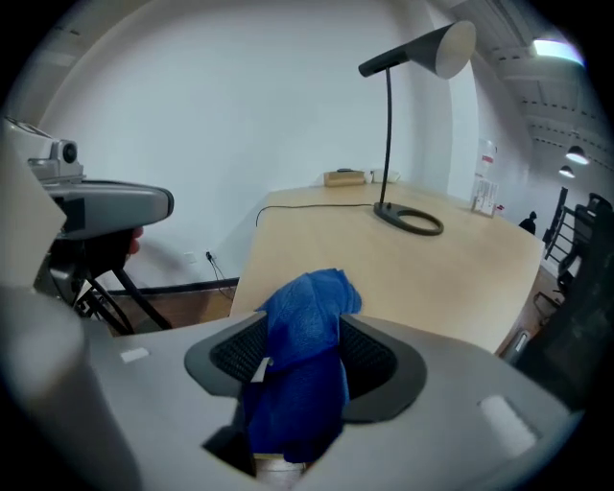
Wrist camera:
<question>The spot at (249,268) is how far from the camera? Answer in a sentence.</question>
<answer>The camera is separated from the spot at (249,268) by 25.0 centimeters.</answer>
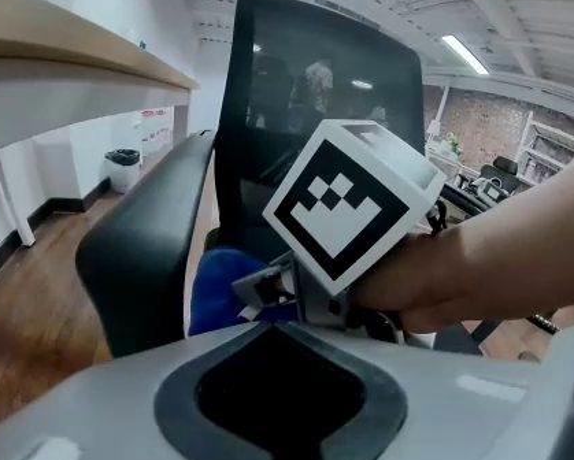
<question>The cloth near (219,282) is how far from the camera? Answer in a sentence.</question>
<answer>The camera is separated from the cloth near (219,282) by 21.0 centimeters.</answer>
